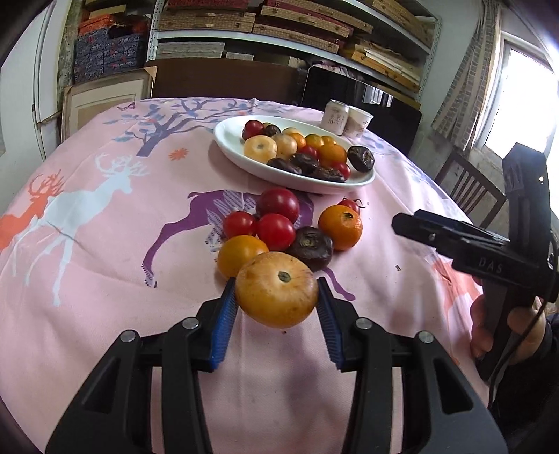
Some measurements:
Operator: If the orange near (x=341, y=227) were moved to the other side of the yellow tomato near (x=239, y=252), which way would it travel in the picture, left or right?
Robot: Left.
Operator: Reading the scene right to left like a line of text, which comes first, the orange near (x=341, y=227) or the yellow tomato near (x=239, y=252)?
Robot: The orange.
